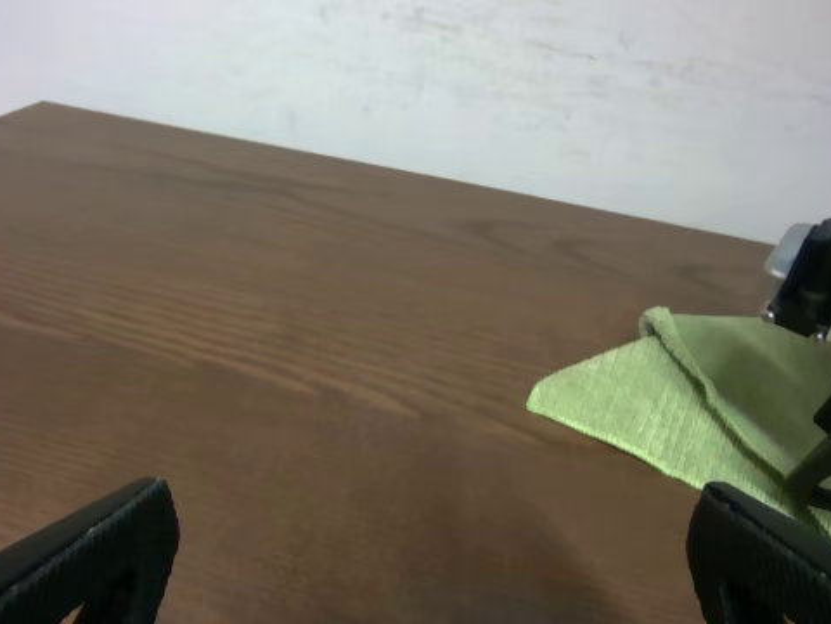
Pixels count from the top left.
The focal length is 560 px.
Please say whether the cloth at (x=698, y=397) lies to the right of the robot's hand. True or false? true
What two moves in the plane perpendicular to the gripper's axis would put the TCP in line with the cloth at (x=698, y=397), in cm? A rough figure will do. Right: 18 cm, down: 14 cm.
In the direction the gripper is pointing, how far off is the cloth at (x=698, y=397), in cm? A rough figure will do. About 23 cm.
